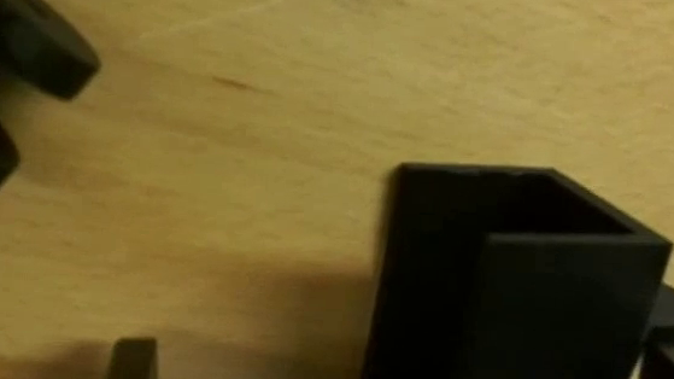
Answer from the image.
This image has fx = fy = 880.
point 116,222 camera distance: 15.0 cm
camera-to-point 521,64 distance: 16.3 cm
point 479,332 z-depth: 14.4 cm
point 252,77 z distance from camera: 14.9 cm
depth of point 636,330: 15.0 cm
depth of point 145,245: 15.4 cm
